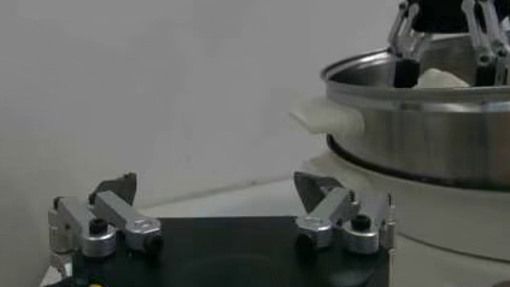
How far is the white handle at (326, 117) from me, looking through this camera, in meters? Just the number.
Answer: 0.350
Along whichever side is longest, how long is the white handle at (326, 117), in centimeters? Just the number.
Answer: 6.8
